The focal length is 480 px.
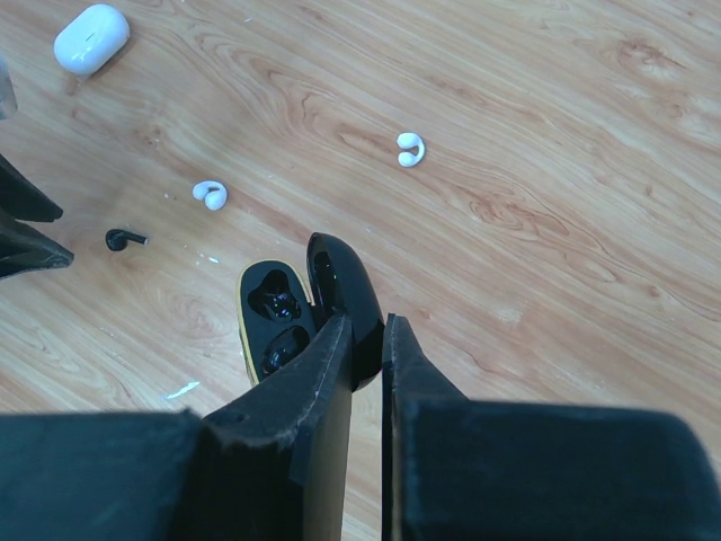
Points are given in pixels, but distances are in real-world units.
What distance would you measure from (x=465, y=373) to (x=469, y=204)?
13.6 cm

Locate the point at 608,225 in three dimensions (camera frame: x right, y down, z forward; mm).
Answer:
(202, -36, 383)

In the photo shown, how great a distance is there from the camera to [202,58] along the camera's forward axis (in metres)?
0.431

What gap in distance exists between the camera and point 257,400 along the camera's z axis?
8.4 cm

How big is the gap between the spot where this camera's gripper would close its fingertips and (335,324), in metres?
0.019

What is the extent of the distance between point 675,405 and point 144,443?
423 millimetres

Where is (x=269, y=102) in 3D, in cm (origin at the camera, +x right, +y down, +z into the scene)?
(-7.8, -14.6, 42.0)

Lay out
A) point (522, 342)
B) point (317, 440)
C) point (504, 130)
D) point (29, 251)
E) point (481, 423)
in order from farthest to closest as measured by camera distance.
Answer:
point (504, 130) > point (522, 342) > point (29, 251) > point (317, 440) > point (481, 423)

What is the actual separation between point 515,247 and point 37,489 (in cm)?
38.4

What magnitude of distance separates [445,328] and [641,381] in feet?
0.512

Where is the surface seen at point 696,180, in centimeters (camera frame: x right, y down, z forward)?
(27.8, -7.4, 38.4)

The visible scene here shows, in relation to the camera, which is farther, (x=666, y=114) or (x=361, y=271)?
(x=666, y=114)

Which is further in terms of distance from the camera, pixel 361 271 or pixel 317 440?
pixel 361 271

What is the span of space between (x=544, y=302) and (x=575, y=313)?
0.025 meters

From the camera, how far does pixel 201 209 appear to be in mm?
409

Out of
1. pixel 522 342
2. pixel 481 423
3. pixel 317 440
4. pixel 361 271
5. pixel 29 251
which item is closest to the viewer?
pixel 481 423

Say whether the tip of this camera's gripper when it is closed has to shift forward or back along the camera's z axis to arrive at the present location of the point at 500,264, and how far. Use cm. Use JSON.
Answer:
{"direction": "forward", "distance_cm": 23.5}

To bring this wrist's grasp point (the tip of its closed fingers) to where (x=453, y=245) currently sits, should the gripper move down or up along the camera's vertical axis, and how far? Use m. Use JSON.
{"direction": "up", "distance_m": 0.038}

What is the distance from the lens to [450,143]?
40.3cm

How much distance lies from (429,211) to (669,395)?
0.769 feet

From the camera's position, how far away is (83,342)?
0.398 metres

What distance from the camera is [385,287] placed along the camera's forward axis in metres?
0.388

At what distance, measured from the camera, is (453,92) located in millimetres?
410

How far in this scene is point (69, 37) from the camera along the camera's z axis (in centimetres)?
41.5

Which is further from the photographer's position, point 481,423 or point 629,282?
point 629,282

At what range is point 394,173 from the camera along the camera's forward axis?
40.2cm

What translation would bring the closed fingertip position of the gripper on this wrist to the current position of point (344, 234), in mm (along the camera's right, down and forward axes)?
(-13, -46, 247)
